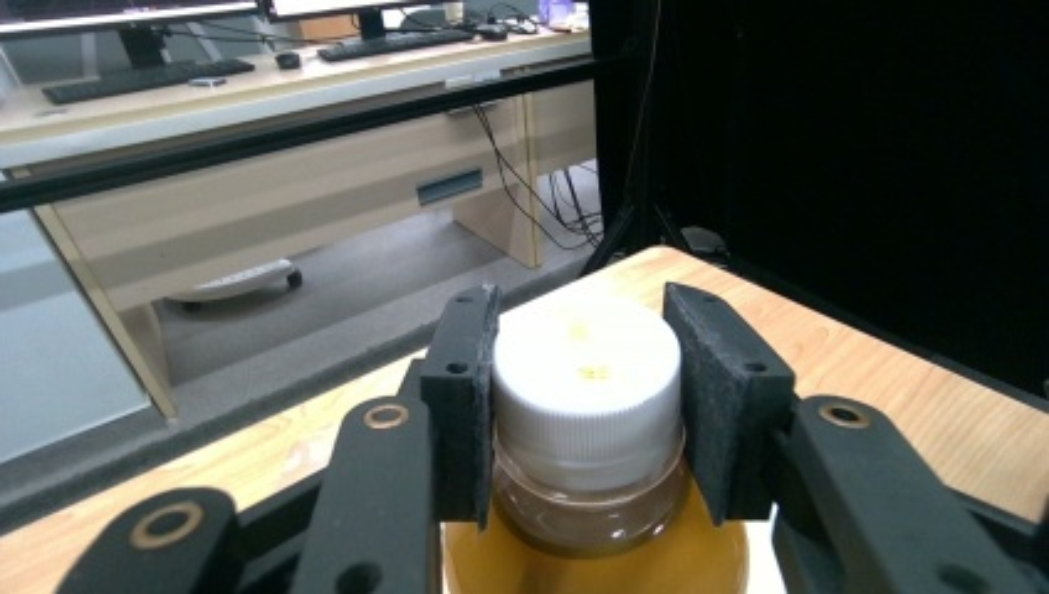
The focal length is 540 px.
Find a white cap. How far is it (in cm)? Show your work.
Location: (587, 355)
Edge pixels: (496, 396), (679, 396)
Size in the image = 679 − 496 = 183 px
True size ≈ 2.8 cm
Distance from the camera = focal length × true size / size in the image = 540 × 2.8 / 183 = 8.3 cm
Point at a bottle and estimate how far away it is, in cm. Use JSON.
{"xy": [599, 528], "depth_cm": 8.1}
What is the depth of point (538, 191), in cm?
181.7
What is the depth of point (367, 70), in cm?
132.7
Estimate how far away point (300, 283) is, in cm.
195.3
